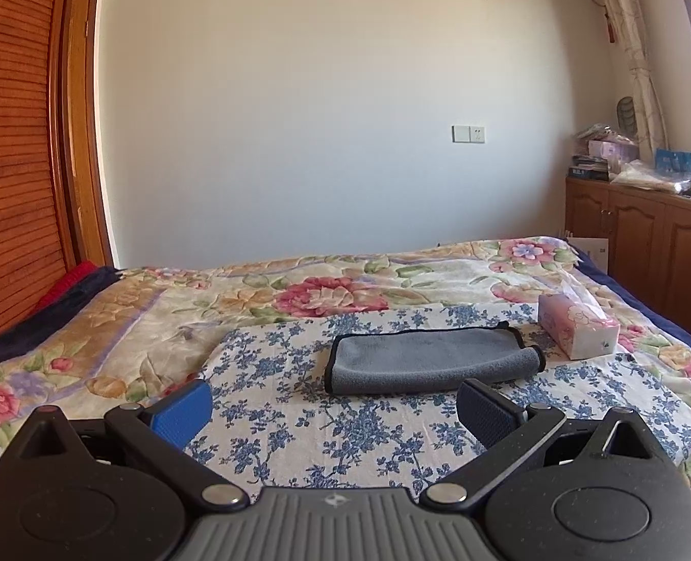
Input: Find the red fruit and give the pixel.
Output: The camera can't see the red fruit from here.
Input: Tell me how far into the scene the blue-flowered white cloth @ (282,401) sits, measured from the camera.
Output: around 469 millimetres
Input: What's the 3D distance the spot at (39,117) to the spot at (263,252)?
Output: around 1316 millimetres
